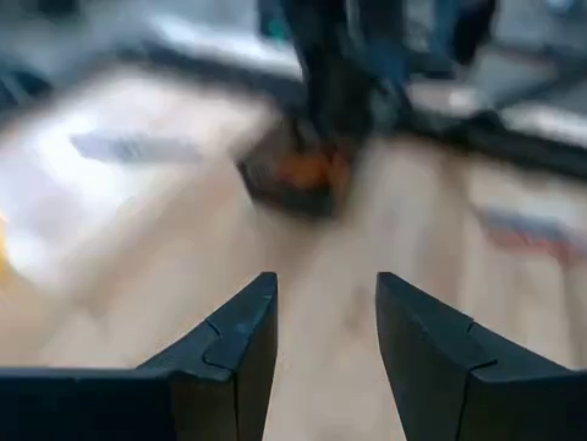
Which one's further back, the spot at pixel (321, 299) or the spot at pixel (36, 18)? spot at pixel (36, 18)
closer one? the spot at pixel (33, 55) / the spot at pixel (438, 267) spot at pixel (438, 267)
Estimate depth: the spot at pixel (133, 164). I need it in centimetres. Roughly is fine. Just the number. 45
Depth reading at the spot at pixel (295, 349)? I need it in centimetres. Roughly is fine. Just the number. 30
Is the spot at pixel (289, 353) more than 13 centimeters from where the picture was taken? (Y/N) Y
